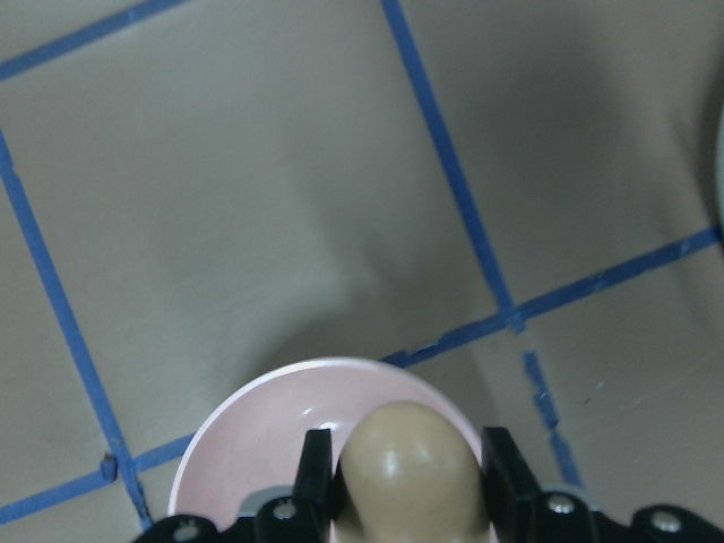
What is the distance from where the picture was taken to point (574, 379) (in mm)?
298

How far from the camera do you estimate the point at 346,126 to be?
0.297 meters

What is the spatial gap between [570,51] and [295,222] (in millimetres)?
183

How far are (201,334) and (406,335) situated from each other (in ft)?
0.385

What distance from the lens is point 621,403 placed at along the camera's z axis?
29.8 centimetres

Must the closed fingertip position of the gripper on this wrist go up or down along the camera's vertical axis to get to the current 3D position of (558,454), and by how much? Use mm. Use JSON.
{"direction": "down", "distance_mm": 47}

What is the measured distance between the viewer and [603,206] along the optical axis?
0.971ft

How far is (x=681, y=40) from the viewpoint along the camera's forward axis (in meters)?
0.294

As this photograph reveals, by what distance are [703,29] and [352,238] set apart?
0.230m

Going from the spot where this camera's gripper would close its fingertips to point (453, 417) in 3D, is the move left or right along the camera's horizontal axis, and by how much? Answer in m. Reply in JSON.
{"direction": "right", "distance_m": 0.026}

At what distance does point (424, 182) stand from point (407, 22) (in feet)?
0.299

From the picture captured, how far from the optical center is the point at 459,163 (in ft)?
0.973

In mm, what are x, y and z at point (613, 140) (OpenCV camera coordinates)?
(139, -73, 295)

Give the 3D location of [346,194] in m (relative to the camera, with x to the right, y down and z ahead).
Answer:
(-0.012, -0.043, 0.298)

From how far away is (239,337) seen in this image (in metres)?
0.300

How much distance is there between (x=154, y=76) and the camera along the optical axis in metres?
0.297

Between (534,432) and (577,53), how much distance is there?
0.710 ft

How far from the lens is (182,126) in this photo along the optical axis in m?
0.298

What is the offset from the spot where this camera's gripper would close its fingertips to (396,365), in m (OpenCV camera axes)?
(0.005, -0.004, 0.139)

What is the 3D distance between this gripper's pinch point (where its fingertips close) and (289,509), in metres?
0.056

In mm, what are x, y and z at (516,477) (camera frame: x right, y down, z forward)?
(36, 50, 127)

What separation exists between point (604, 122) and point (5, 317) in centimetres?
36.0
